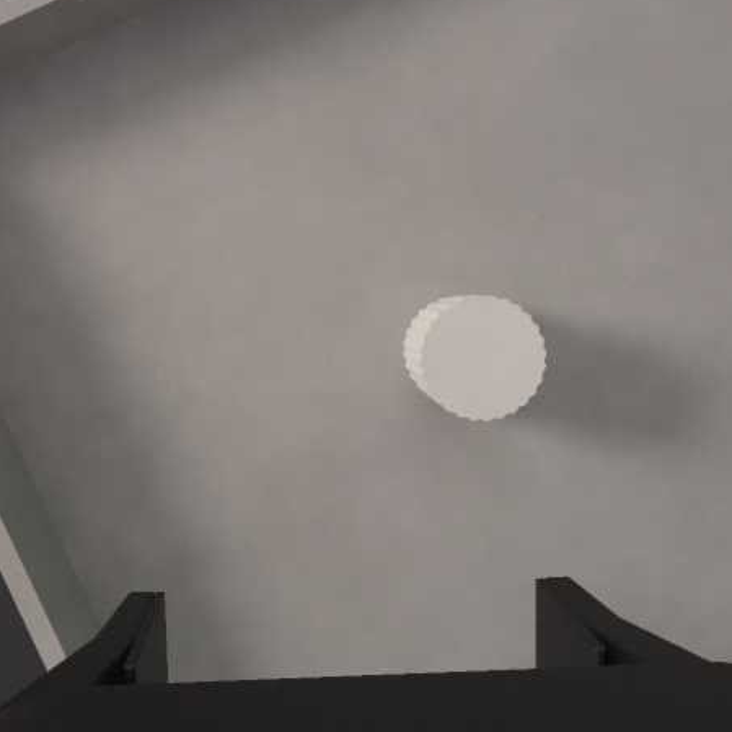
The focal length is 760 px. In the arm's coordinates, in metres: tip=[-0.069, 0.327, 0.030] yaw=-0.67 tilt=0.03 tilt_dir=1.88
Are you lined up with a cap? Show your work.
Cap: at (475, 356)
Going straight down, the gripper lands at: (339, 542)
Error right in the picture: about 0.032 m
Error up in the picture: about 0.053 m
Picture right, in the arm's axes = (cos(yaw), sin(yaw)) = (cos(-0.67), sin(-0.67)) = (0.784, -0.621)
Picture up, in the arm's axes = (-sin(yaw), cos(yaw)) = (0.621, 0.784)
Move = error right * picture right + error up * picture up = 0.032 * (0.784, -0.621) + 0.053 * (0.621, 0.784) = (0.058, 0.022) m
Goal = tip + move = (-0.069, 0.327) + (0.058, 0.022) = (-0.011, 0.349) m
Distance to move = sqrt(0.058^2 + 0.022^2) = 0.062 m
Lined up (within 0.02 m)? 0.062 >= 0.02, so no
